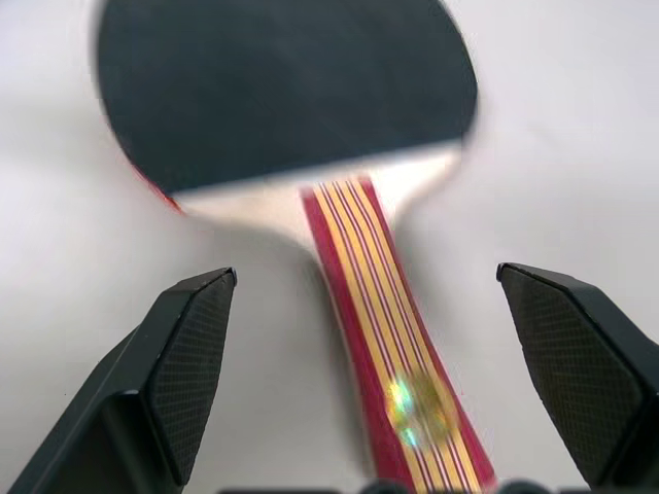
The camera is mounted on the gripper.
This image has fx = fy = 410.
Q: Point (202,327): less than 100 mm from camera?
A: Yes.
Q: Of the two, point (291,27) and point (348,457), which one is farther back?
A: point (291,27)
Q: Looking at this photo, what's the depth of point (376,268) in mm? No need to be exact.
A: 135
